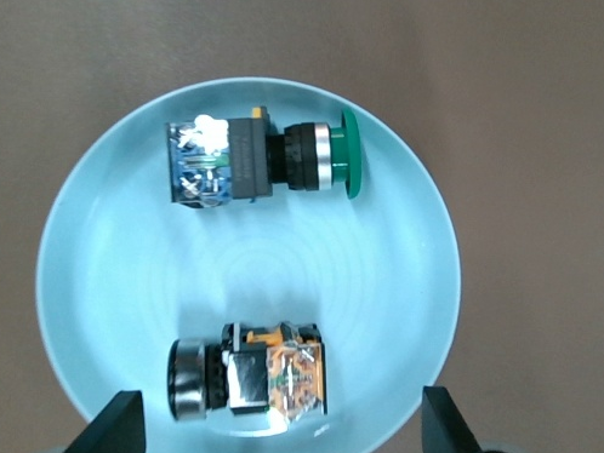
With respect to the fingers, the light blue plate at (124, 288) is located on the left.
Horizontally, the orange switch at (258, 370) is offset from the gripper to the left.
